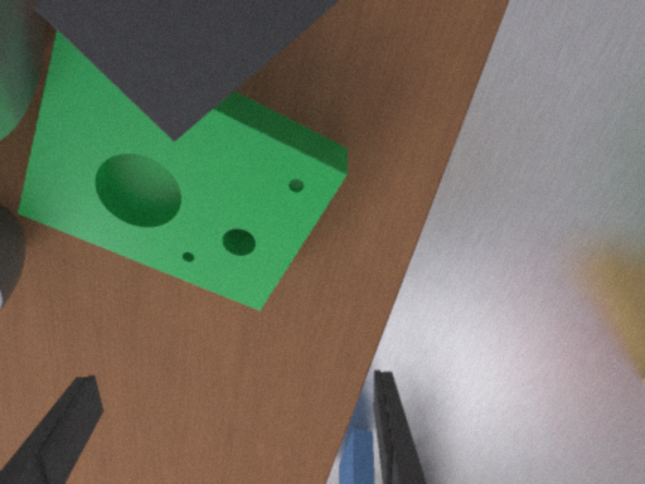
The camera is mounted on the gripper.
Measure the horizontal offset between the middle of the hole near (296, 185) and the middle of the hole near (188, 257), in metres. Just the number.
0.072
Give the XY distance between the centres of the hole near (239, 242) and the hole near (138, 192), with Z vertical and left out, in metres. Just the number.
0.054
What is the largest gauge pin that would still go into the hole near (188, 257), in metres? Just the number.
0.007
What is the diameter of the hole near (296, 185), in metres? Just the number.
0.007
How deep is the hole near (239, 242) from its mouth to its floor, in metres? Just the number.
0.019
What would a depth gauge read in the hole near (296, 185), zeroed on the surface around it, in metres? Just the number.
0.004
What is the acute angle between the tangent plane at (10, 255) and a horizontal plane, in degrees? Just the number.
83
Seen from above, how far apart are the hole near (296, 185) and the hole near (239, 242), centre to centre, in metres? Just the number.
0.045
